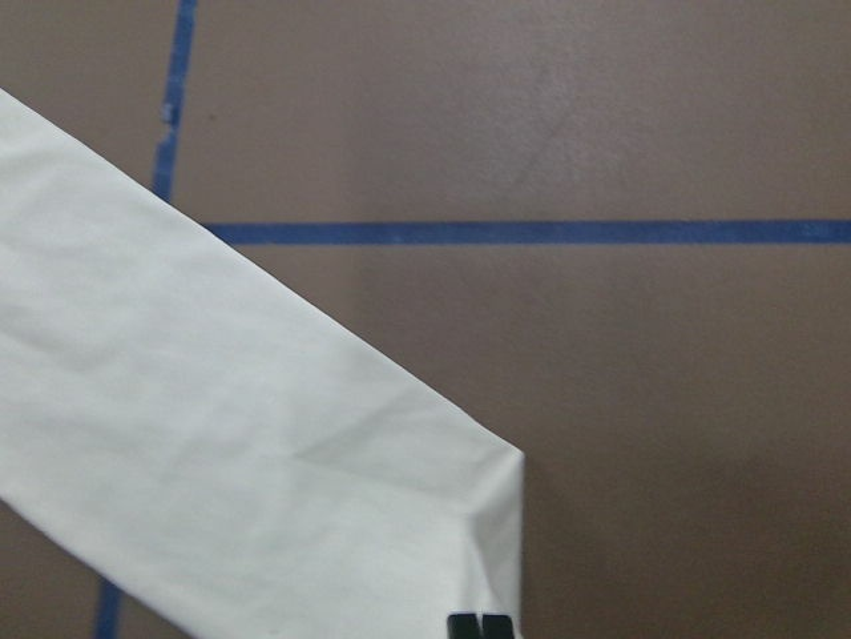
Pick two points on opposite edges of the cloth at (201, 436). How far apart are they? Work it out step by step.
Real span: about 13.6 cm
Edge pixels: (105, 574), (299, 298)
Span in the image = sqrt((299 - 105)^2 + (574 - 298)^2) = 337 px
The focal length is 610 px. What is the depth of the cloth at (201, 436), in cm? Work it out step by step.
Distance from the camera = focal length * real span / span in the image = 610 * 13.6 / 337 = 24.6 cm
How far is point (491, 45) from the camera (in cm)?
28.0
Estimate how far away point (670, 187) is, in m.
0.256
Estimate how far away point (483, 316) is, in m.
0.254
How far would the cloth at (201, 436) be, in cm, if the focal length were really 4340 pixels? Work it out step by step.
Distance from the camera = focal length * real span / span in the image = 4340 * 13.6 / 337 = 175.1 cm
